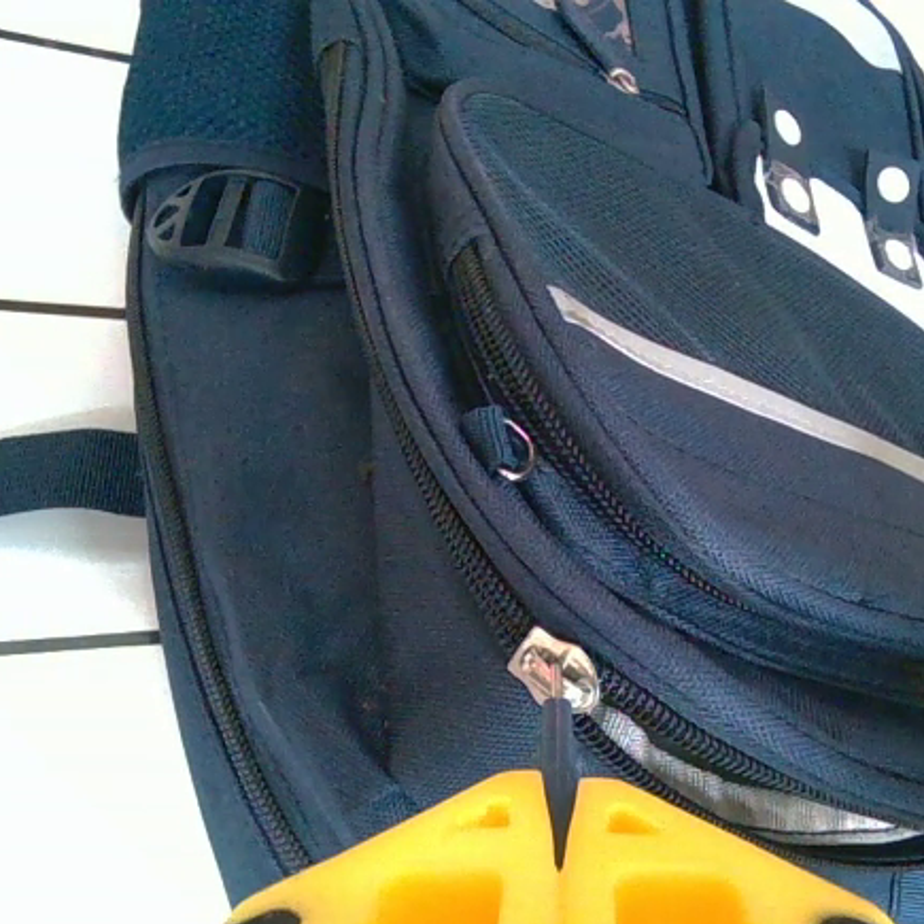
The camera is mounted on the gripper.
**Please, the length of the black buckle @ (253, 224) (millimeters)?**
about 41 millimeters

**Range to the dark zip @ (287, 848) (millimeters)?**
about 168 millimeters

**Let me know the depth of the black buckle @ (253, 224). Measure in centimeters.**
about 21.4 centimeters

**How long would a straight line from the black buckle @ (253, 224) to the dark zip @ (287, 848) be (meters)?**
about 0.151 meters

